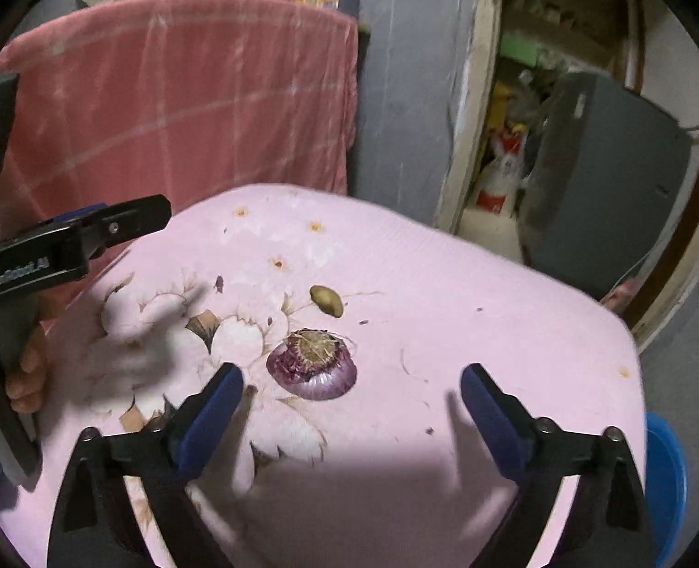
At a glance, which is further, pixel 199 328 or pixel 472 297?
pixel 472 297

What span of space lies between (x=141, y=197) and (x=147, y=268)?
0.099 metres

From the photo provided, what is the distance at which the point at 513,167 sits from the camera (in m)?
1.173

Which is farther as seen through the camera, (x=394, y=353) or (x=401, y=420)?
(x=394, y=353)

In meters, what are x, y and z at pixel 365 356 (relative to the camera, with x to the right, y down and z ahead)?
(0.009, 0.039, 0.148)

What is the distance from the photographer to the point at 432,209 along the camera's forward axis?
0.625 m

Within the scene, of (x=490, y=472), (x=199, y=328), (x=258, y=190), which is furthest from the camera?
(x=258, y=190)

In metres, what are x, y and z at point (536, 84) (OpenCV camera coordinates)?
(0.920, -0.987, 0.890)

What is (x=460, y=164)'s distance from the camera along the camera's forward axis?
53.3 cm

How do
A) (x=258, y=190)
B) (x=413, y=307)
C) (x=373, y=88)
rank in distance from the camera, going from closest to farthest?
(x=413, y=307)
(x=258, y=190)
(x=373, y=88)

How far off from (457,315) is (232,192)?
0.833ft

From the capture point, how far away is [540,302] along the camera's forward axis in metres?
0.180

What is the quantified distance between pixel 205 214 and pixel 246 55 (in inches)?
7.82

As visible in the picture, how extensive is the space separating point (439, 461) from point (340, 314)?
0.101m

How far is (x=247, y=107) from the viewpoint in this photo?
27.8 cm

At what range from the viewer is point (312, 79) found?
0.344 m

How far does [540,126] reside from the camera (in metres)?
0.998

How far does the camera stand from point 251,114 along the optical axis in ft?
0.951

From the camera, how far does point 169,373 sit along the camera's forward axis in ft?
0.394

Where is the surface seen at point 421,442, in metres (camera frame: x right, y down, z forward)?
(0.033, 0.072, 0.111)

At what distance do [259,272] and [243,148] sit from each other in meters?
0.219

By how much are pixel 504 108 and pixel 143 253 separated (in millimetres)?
1523

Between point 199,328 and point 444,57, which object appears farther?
point 444,57
